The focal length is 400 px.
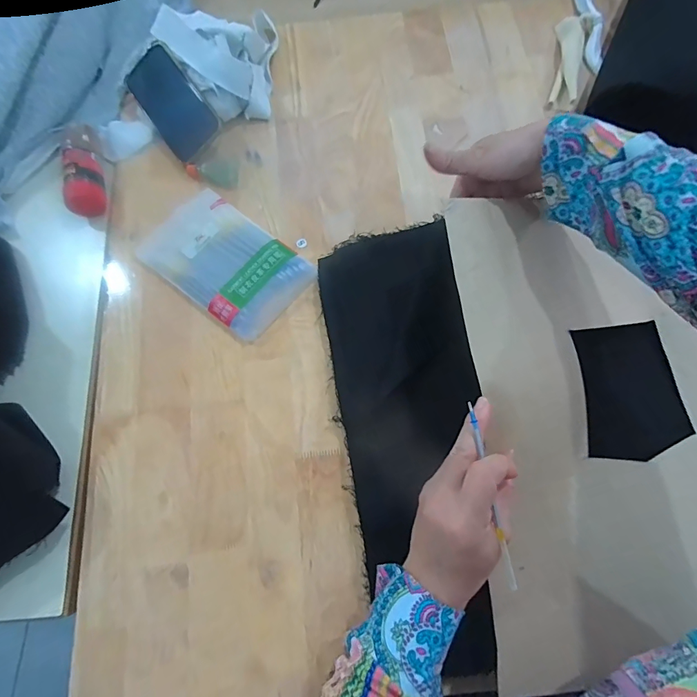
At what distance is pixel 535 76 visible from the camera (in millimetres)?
509

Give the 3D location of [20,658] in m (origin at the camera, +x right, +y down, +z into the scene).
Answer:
(-0.810, 0.765, 1.009)

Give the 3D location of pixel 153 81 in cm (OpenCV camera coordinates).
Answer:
(-24.1, -33.2, 49.4)

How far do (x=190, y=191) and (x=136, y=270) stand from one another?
11.5 cm

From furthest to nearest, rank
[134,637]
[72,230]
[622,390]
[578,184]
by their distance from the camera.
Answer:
1. [72,230]
2. [622,390]
3. [134,637]
4. [578,184]

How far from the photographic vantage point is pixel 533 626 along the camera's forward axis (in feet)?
0.992

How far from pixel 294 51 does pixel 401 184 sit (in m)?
0.261

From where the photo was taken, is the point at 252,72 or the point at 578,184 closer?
the point at 578,184

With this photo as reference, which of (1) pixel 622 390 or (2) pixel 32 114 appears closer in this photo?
(1) pixel 622 390

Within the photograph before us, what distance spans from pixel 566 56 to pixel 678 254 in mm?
409

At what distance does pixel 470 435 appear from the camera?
0.923 feet

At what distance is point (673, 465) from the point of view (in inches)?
14.93

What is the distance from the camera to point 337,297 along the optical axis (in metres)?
0.424

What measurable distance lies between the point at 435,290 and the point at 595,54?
43.0cm

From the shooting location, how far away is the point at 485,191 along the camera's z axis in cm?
39.1

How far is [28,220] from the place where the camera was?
0.482 meters

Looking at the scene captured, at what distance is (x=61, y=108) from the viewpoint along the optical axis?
511 millimetres

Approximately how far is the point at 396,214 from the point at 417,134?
12.4cm

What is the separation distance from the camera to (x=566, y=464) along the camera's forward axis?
32.8 cm

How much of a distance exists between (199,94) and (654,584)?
26.78 inches

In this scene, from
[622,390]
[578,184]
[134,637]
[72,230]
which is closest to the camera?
[578,184]

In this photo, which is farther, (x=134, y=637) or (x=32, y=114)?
(x=32, y=114)

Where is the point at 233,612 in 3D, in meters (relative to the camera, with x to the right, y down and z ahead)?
(-0.103, 0.237, 0.362)
